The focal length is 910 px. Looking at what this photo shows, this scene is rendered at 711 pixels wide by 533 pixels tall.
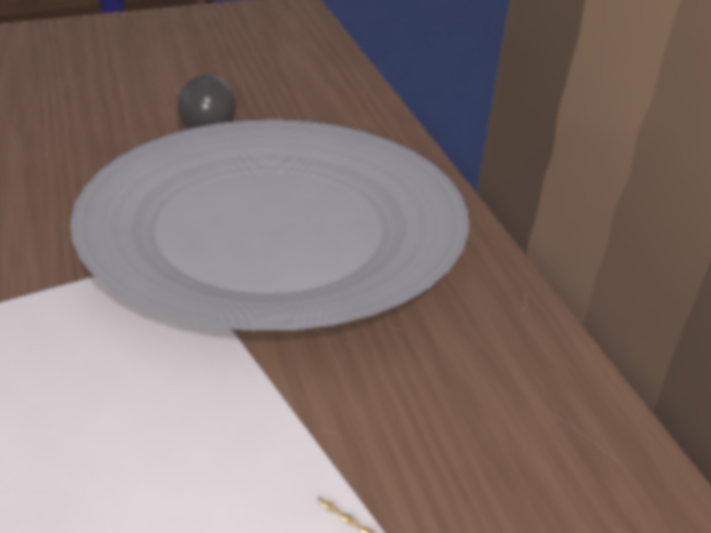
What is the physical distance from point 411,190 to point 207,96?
163 mm

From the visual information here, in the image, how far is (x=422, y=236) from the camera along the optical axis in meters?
0.544

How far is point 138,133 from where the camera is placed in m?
0.668

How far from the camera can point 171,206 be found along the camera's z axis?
57.5cm

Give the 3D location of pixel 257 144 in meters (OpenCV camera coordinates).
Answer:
(-0.069, -0.083, 0.630)

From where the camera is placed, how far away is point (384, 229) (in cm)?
56.3

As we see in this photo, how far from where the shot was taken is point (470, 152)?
6.971 ft

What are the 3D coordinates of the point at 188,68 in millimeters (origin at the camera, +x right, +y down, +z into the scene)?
(-142, -166, 767)

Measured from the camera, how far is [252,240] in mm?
546

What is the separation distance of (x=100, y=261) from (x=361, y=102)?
294mm

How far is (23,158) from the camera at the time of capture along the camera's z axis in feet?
2.065

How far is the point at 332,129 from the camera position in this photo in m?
0.642

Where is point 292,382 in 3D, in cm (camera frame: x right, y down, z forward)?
(-3.2, 5.8, 45.2)

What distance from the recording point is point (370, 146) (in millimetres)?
627
